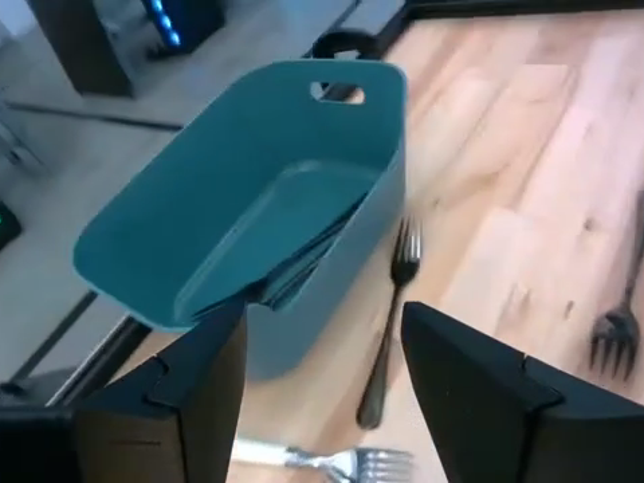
the dark utensil at <409, 243> depth along approach from the gripper tips	25.6 cm
end effector tip to the dark fork at <616, 334> distance	26.3 cm
the dark utensil at <409, 243> lateral side vs the fingertips	Right
